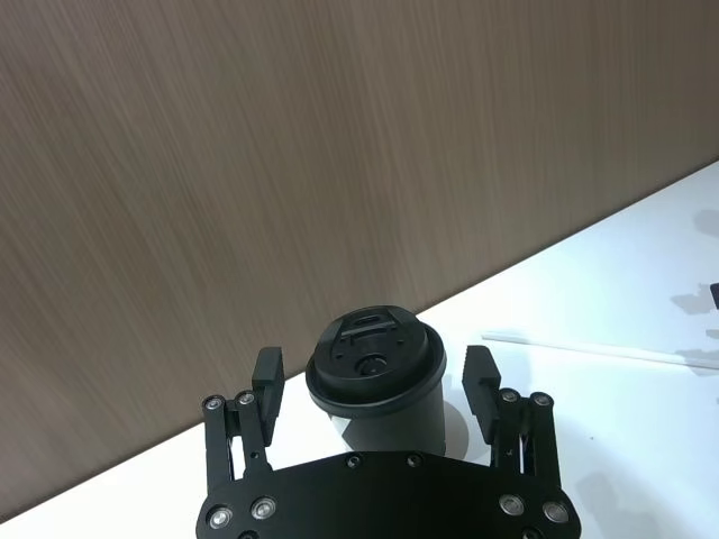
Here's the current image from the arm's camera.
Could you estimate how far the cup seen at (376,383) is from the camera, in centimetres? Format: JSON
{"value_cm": 24.5}
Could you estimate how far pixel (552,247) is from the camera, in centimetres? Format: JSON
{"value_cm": 54.6}
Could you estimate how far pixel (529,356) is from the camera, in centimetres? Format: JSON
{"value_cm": 38.5}
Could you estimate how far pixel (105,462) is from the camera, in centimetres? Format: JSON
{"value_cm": 39.3}
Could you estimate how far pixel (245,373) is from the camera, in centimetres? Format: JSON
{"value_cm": 42.8}
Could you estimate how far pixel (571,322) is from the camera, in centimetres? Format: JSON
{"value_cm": 41.2}
